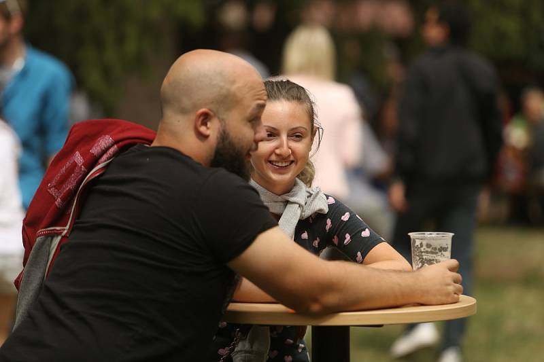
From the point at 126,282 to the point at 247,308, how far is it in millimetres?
494

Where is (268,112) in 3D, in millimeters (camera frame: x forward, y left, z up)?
(6141, 11, 206)

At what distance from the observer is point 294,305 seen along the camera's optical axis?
16.6ft

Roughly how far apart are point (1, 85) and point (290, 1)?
1001cm

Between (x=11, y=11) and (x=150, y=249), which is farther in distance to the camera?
(x=11, y=11)

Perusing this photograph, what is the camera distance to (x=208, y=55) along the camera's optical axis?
17.0 ft

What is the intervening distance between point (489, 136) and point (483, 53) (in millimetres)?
10311

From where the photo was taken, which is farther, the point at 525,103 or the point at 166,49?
the point at 525,103

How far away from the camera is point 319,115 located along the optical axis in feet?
38.2

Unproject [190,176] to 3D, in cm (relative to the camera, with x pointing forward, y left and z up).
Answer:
(494, 20, 1)

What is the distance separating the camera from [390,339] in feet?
45.6

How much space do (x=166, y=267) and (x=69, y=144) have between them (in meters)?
0.80

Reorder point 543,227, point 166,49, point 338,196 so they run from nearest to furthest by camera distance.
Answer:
point 338,196
point 166,49
point 543,227

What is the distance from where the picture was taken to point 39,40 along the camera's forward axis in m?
17.1

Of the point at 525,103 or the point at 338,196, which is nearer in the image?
the point at 338,196

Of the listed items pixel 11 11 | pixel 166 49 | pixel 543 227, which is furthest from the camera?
pixel 543 227

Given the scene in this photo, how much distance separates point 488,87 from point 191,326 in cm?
755

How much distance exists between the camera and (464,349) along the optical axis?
13.1 metres

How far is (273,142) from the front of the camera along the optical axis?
20.1 feet

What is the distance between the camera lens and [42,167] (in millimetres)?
10734

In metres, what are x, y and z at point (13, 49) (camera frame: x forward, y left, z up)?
(10.50, 1.33, 0.68)

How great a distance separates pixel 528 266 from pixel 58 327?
1633 centimetres

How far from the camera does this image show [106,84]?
16969mm
